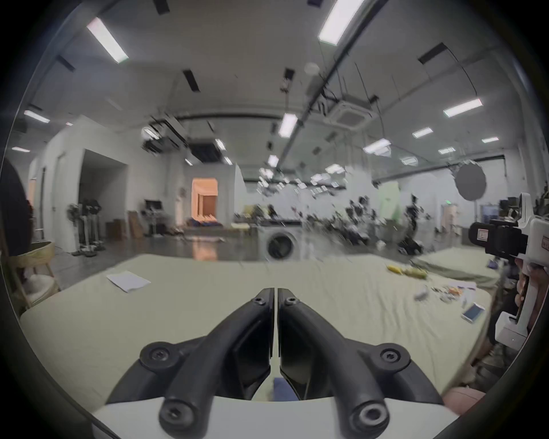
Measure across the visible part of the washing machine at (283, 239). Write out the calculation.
True size: about 61.1 cm
Opposite edges: (258, 240), (302, 239)
Apparent size = sqrt((302 - 258)^2 + (240 - 239)^2) = 44 px
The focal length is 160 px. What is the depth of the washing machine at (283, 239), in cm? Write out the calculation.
Depth = focal length * true size / apparent size = 160 * 61.1 / 44 = 222.2 cm
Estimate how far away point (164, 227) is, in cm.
531.7
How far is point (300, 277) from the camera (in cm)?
85.7
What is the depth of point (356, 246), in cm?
472.5
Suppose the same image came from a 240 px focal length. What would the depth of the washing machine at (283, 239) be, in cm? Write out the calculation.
Depth = focal length * true size / apparent size = 240 * 61.1 / 44 = 333.3 cm
